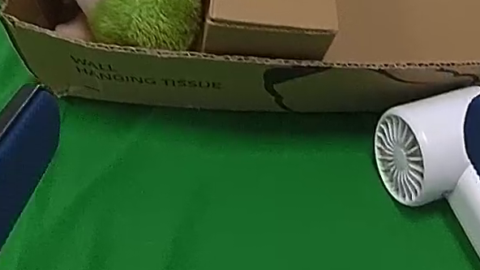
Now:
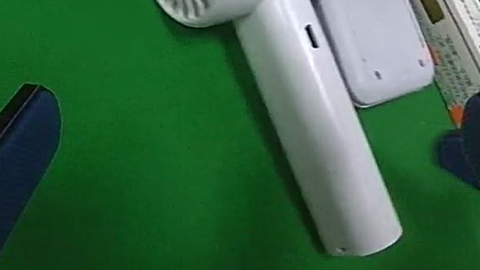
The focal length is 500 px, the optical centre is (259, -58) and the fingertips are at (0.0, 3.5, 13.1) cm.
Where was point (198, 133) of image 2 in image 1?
out of view
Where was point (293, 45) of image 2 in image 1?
out of view
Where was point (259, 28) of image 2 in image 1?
[461, 197]
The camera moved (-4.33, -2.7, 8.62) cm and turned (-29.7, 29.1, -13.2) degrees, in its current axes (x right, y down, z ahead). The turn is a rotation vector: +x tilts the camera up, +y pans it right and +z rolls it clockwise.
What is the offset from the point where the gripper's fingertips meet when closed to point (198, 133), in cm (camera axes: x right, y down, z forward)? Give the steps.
Same point in image 1: out of view, so can't triangulate
Depth ≈ 18.1 cm
Right of the camera ≈ -2.4 cm
Down from the camera ≈ 7.3 cm
Offset = (right, down, depth) − fingertips = (-2.4, 7.3, 18.1) − (0.0, 3.5, 13.1) = (-2.4, 3.8, 5.0) cm
Between the fingers? no
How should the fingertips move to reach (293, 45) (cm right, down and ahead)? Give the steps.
Same point in image 1: out of view, so can't triangulate
Depth ≈ 18.2 cm
Right of the camera = (x − centre x) × depth ÷ focal length = (293 − 259) × 18.2 ÷ 500 = 1.2 cm
Down from the camera = (y − centre y) × depth ÷ focal length = (45 − (-58)) × 18.2 ÷ 500 = 3.7 cm
Offset = (right, down, depth) − fingertips = (1.2, 3.7, 18.2) − (0.0, 3.5, 13.1) = (1.2, 0.2, 5.1) cm
Between the fingers? no
